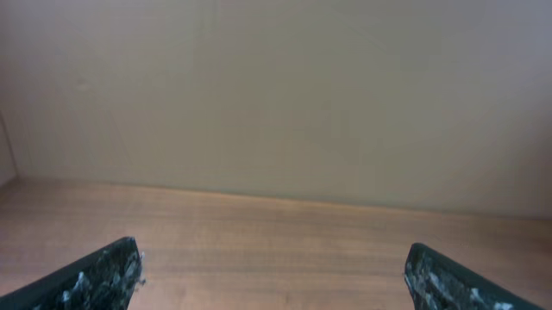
In the actual world, the surface at 447,108 is how far from the surface at 97,195? Answer in a sentence.

As the crow flies, the surface at 447,108 to the surface at 97,195 is 82.5 centimeters.

Depth to the surface at 97,195, please. Answer in a sentence.

The surface at 97,195 has a depth from the camera of 63.3 centimeters.

The surface at 182,55 — depth? Answer in a sentence.

Relative to the camera, the surface at 182,55 sits at a depth of 57.0 centimeters.

dist the surface at 13,190 to the surface at 354,71? Answer in a sentence.

The actual distance between the surface at 13,190 and the surface at 354,71 is close to 79.0 centimeters.

